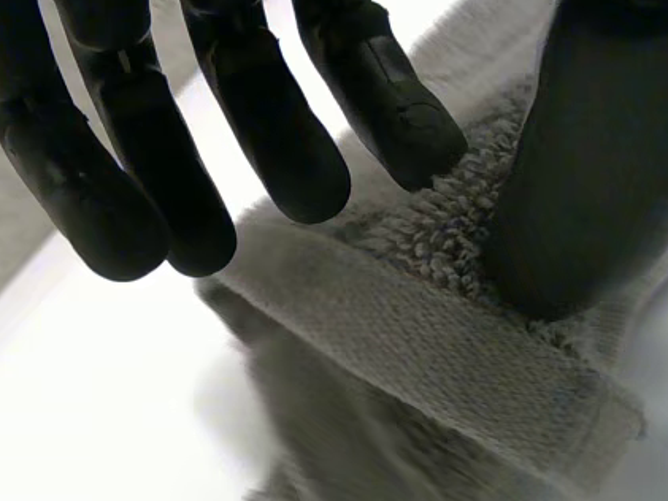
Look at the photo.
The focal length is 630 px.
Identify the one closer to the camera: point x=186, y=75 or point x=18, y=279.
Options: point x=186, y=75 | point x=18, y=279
point x=18, y=279
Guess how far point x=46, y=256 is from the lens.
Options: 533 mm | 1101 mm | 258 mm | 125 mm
533 mm
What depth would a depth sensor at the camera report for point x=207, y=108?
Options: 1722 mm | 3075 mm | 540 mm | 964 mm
540 mm
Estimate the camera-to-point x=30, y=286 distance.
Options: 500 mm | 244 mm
500 mm
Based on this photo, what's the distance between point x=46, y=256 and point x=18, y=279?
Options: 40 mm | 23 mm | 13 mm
40 mm
